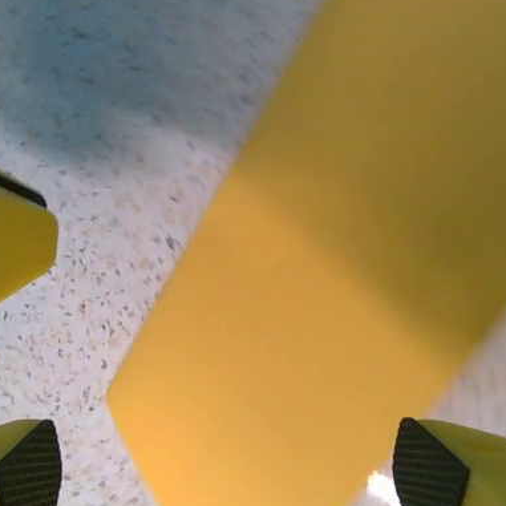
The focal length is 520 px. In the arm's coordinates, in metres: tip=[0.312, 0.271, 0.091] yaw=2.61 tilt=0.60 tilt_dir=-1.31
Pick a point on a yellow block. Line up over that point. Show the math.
Yellow block: pixel (449, 117)
Going straight down, the gripper lands at: (339, 347)
Offset right in the image: about 0.032 m
Offset up in the image: about 0.070 m
Image right, in the arm's axes = (cos(yaw), sin(yaw)) = (cos(2.61), sin(2.61)) = (-0.862, 0.507)
Image up, in the arm's axes = (-sin(yaw), cos(yaw)) = (-0.507, -0.862)
Move = offset right * image right + offset up * image up = 0.032 * (-0.862, 0.507) + 0.070 * (-0.507, -0.862) = (-0.063, -0.044) m
Target = tip + move = (0.312, 0.271) + (-0.063, -0.044) = (0.249, 0.227) m
Distance to move = sqrt((-0.063)^2 + (-0.044)^2) = 0.077 m
Lined up already (within 0.02 m)? 0.077 >= 0.02, so no
